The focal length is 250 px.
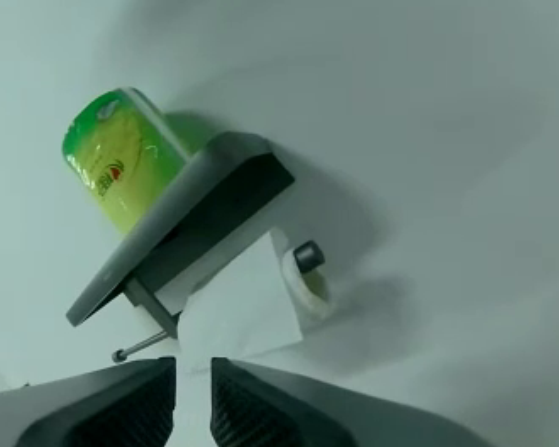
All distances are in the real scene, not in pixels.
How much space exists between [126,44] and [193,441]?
69.3 centimetres

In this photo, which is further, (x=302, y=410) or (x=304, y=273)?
(x=304, y=273)

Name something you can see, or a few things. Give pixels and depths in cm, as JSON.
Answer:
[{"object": "green wrapper", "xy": [124, 165], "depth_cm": 15.5}, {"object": "old roll", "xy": [300, 283], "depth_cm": 15.2}]

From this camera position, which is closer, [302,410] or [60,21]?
[302,410]

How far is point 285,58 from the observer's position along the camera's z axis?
0.624ft

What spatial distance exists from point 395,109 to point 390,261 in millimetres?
121

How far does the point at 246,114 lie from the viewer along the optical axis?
0.21m

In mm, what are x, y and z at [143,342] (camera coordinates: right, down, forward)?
(-139, 132, 232)

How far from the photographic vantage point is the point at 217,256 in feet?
0.86

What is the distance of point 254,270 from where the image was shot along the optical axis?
0.542 feet

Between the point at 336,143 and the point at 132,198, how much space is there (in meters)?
0.16

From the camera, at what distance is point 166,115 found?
0.22m

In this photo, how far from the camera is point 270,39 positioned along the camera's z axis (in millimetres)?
187

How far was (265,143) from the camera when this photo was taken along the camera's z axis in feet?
0.68

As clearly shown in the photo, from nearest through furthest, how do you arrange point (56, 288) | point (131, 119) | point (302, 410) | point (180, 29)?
point (302, 410) < point (131, 119) < point (180, 29) < point (56, 288)

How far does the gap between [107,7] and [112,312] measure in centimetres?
44.0

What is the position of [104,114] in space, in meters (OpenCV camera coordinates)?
(-0.125, -0.085, 0.151)

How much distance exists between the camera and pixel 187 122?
222 mm
